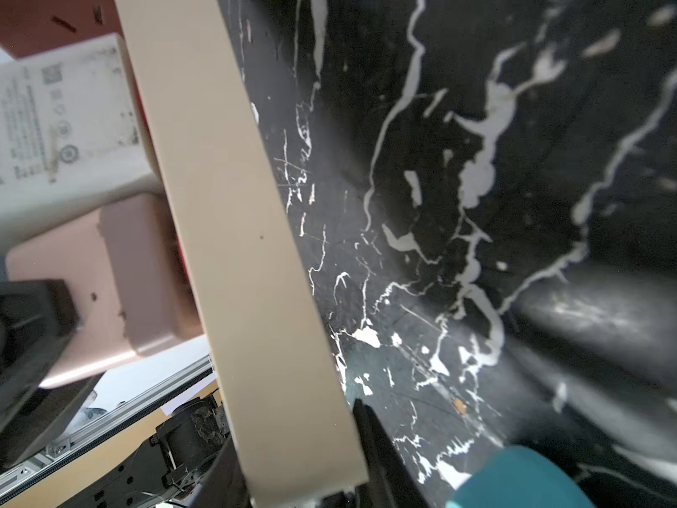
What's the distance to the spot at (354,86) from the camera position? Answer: around 94 millimetres
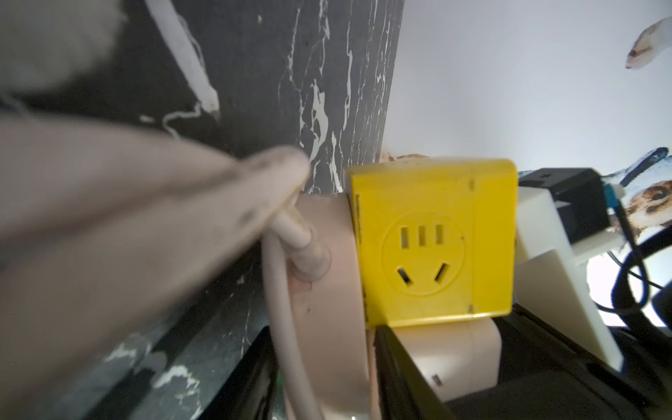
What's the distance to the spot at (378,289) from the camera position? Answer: around 81 millimetres
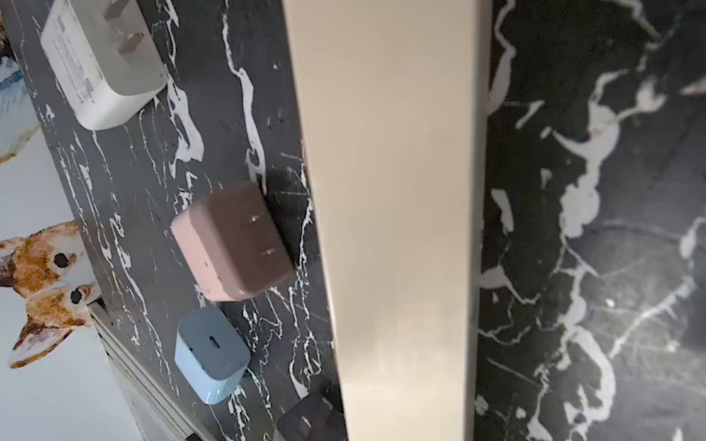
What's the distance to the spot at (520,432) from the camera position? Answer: around 144 millimetres
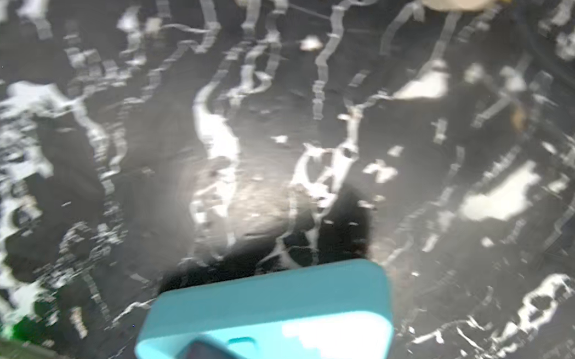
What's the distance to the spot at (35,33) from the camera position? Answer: around 162 millimetres
